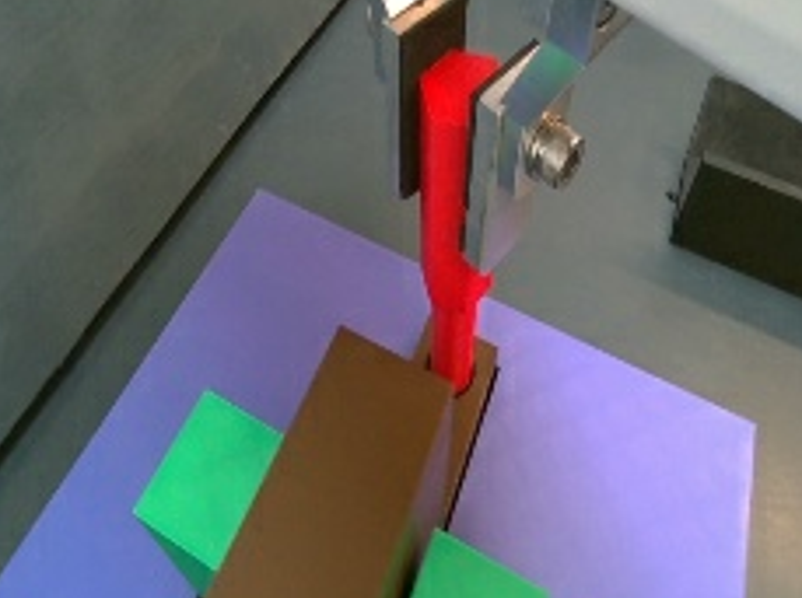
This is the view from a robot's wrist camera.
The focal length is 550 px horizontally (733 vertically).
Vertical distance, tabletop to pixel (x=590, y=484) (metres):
0.053
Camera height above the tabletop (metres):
0.242
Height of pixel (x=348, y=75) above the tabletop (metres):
0.000
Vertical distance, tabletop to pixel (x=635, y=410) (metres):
0.054
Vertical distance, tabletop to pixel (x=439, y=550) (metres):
0.110
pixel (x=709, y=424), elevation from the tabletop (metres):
0.054
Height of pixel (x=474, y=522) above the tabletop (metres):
0.054
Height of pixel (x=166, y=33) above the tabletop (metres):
0.052
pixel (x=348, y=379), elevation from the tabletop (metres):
0.135
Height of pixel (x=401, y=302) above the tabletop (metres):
0.054
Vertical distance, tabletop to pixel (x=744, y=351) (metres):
0.000
